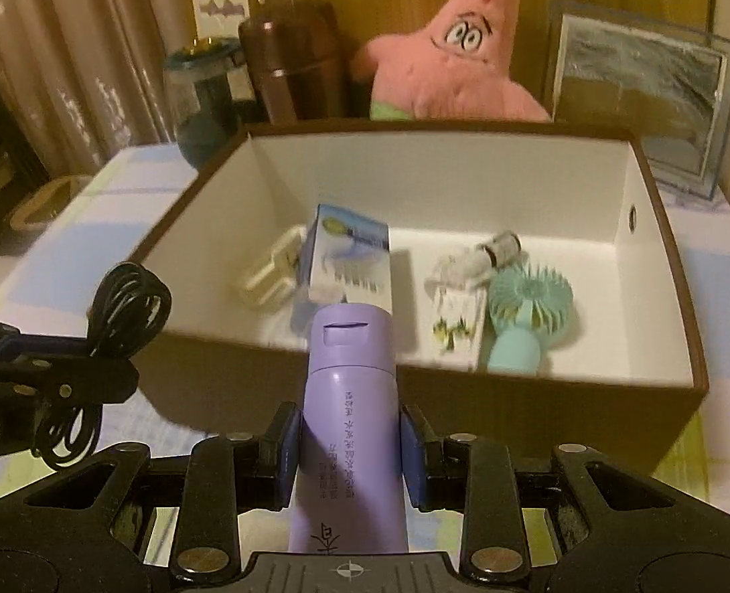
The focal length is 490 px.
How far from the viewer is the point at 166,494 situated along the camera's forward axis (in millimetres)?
84

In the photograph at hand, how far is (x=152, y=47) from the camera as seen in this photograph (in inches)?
55.97

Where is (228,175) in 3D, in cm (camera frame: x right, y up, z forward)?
(-11.9, 10.6, 41.9)

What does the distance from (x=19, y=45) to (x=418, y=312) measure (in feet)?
6.684

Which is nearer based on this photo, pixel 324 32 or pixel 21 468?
pixel 21 468

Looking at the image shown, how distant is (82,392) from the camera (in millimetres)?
161

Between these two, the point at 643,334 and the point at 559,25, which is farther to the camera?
the point at 559,25

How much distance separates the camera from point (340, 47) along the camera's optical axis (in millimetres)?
502

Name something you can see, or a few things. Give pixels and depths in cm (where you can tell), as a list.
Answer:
- cream clip (270, 272): 41.5 cm
- lilac bottle (347, 409): 13.0 cm
- dark glass jar (202, 100)
- blue carton (351, 260): 37.8 cm
- pink plush star (457, 54): 44.8 cm
- maroon flask (289, 60): 48.6 cm

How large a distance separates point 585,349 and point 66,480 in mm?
348

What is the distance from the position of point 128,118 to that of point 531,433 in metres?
1.876

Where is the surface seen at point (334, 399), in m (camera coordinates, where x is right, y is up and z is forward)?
(-0.008, -0.027, 0.132)

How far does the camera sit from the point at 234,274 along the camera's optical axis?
0.439 metres

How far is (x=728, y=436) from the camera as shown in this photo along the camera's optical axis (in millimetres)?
270

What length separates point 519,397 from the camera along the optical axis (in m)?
0.210

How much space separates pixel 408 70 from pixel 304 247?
0.214 m

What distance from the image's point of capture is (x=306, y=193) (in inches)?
18.68

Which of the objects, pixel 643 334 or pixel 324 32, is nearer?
pixel 643 334
